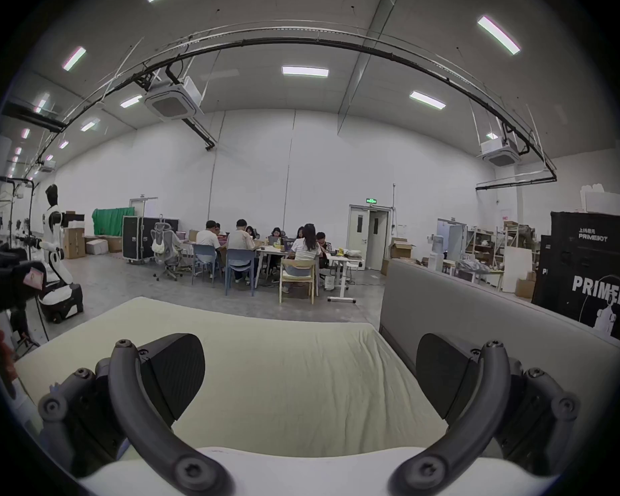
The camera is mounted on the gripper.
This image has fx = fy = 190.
The z-distance from the camera to the surface at column 399, row 313 is 3 ft.
The z-distance from the camera to the surface at column 262, row 267 is 15 ft.
The z-distance from the camera to the surface at column 177, row 104 is 7 ft.
The z-distance from the camera to the surface at column 375, row 306 is 10 ft.
